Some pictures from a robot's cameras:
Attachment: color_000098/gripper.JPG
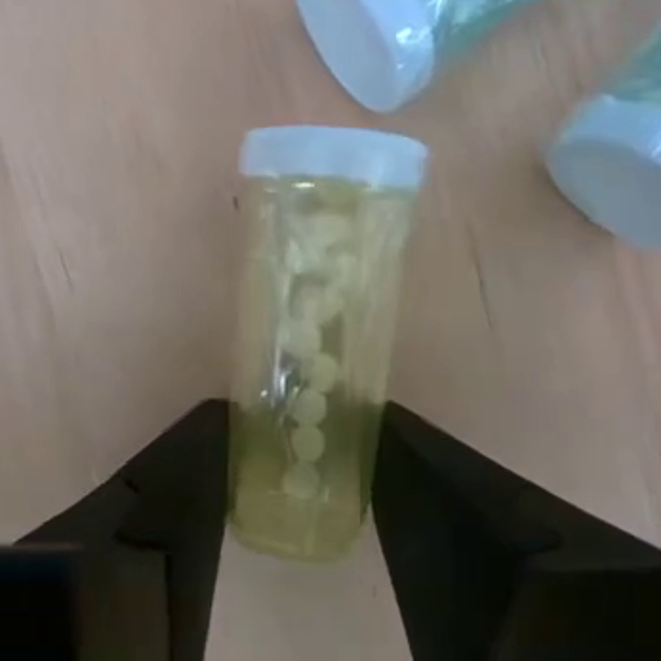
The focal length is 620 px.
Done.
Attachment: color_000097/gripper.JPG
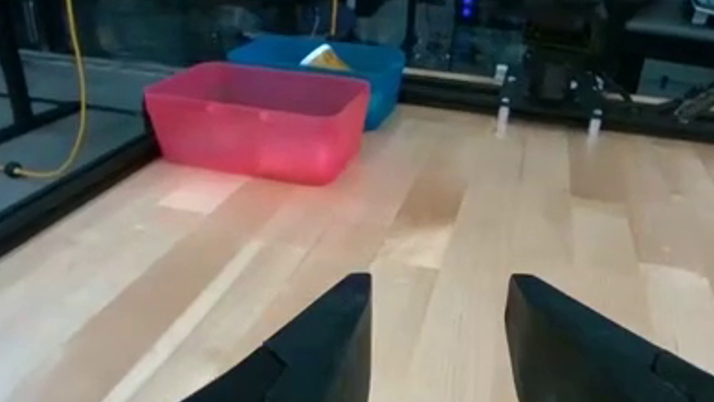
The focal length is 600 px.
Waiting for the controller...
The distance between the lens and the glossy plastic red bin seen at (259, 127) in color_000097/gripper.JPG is 51.0 cm.
